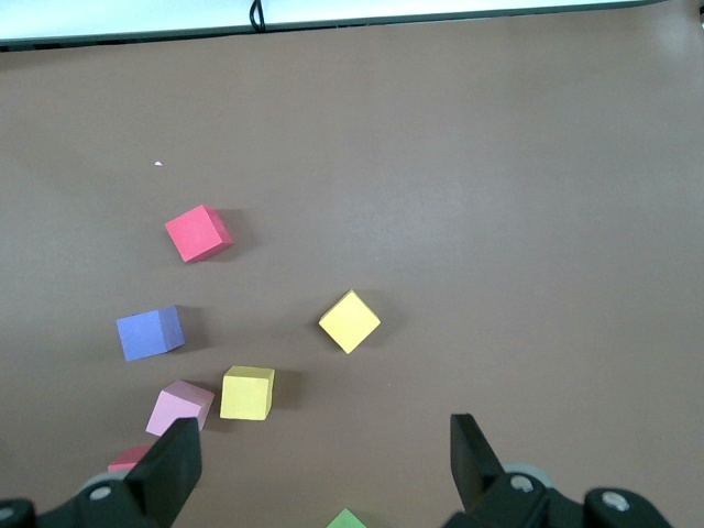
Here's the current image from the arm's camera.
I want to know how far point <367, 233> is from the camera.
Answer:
65 cm
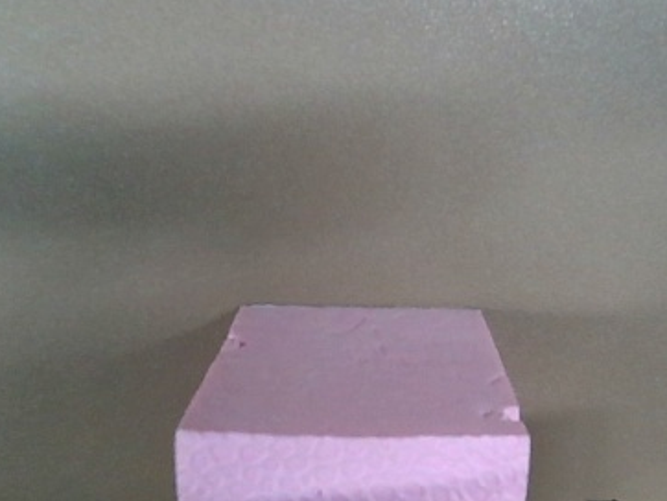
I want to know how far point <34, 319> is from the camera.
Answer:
18 cm
